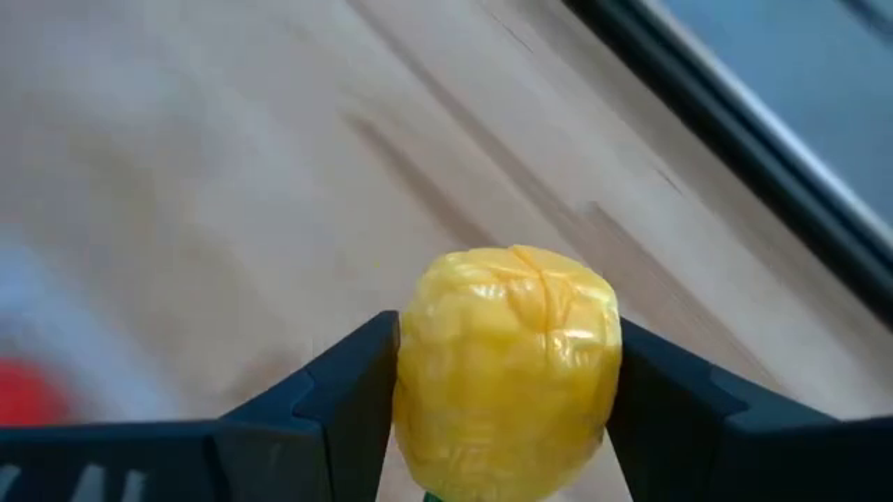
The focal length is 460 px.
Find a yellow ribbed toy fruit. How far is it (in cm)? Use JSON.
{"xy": [509, 354], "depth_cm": 7.8}
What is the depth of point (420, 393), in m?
0.084
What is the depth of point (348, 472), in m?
0.072
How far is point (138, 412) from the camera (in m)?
0.204
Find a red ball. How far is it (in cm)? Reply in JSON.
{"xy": [32, 403], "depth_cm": 20.1}
